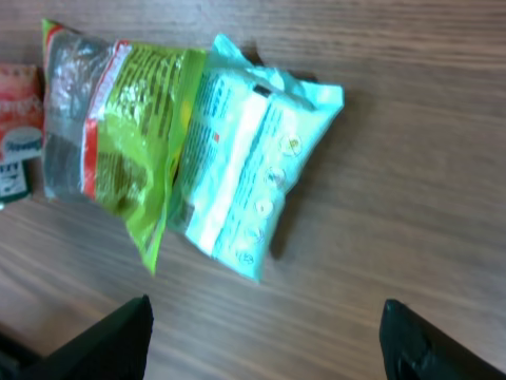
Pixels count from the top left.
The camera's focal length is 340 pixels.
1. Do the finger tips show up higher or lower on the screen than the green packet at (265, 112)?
lower
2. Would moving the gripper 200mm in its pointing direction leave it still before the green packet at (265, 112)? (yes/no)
no
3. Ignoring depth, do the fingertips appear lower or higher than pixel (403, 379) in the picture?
higher
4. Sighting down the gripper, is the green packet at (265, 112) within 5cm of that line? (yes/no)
yes
